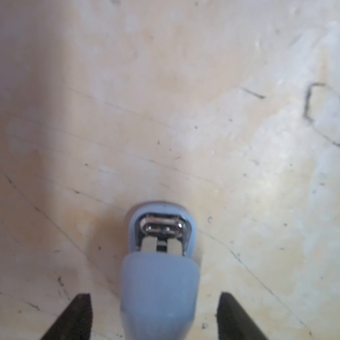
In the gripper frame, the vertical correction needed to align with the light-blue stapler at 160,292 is 1.1 inches up.
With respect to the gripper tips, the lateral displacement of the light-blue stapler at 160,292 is 0.1 inches right.
